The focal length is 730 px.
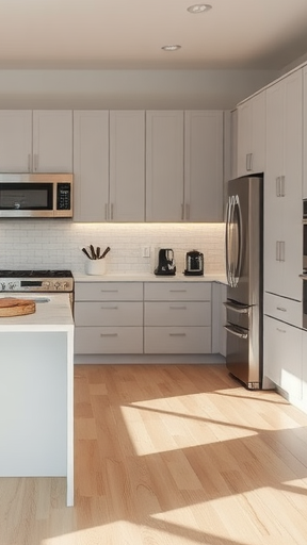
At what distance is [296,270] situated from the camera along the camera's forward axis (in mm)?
4824

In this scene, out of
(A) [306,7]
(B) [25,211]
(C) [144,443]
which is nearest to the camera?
(C) [144,443]

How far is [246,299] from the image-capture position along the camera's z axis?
18.2ft

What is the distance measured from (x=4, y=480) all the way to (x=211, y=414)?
1718mm

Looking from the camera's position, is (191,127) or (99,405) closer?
(99,405)

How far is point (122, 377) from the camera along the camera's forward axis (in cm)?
591

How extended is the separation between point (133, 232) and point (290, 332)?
2.31 metres

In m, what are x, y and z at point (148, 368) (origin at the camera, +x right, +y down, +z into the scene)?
(-0.04, 0.83, 6.30)

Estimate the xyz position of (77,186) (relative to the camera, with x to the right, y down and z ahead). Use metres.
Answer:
(-0.68, -0.76, 6.44)

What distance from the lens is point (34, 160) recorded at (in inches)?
251

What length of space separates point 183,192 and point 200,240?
57cm

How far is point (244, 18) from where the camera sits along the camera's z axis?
16.7ft

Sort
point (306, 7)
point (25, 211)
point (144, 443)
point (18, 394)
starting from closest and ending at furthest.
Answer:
point (18, 394) → point (144, 443) → point (306, 7) → point (25, 211)

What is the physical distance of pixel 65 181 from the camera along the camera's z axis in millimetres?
6325

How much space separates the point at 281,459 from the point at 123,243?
3.33m

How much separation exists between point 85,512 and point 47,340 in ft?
2.59

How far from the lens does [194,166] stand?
6535mm

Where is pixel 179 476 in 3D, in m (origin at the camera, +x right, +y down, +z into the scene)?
(0.12, 0.98, 3.56)

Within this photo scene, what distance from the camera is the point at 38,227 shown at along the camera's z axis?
6.73 m

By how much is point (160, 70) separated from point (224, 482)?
4.32 metres

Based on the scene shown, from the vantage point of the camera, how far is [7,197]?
6293 millimetres

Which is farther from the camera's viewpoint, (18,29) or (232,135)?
(232,135)
